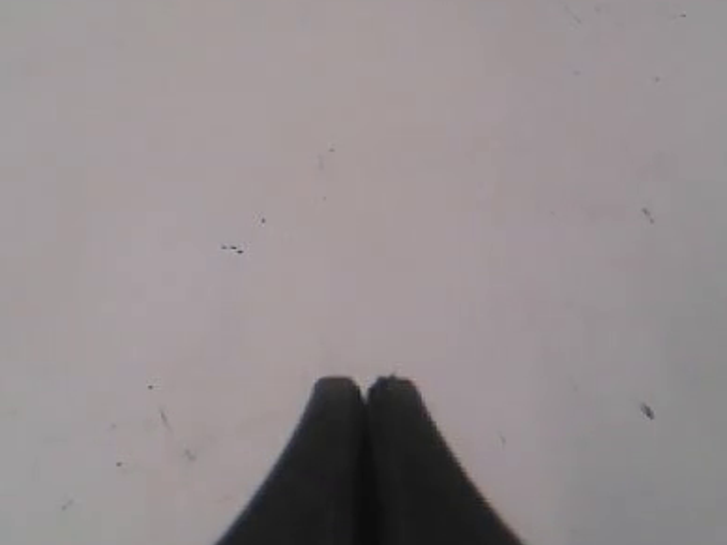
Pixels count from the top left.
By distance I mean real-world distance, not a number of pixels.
The Euclidean distance from the spot at pixel <570, 21> to the spot at pixel <267, 253> measures 17.3 centimetres.
From the viewpoint of this photo, the spot at pixel <649, 117> is 34.2 centimetres away.
The camera sees the spot at pixel <267, 253> at a depth of 31.7 centimetres.
The spot at pixel <287, 274> appears at a camera distance of 31.0 centimetres.
The z-distance from the camera to the spot at pixel <570, 21> is 38.8 centimetres.
In this image, the depth of the spot at pixel <669, 497> is roughly 24.8 centimetres.
